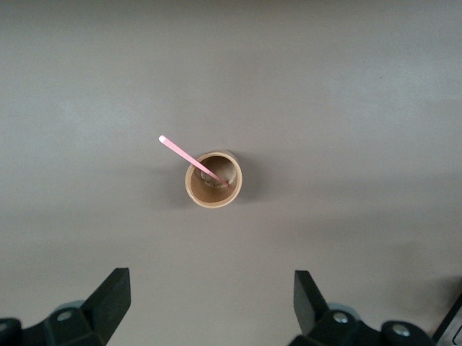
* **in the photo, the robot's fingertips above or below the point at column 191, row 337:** above
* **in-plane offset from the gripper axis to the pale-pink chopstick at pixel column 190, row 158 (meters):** left 0.04 and up 0.06
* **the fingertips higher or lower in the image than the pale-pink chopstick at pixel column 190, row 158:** lower
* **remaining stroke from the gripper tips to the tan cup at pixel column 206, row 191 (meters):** 0.31
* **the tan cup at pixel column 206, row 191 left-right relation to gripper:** left
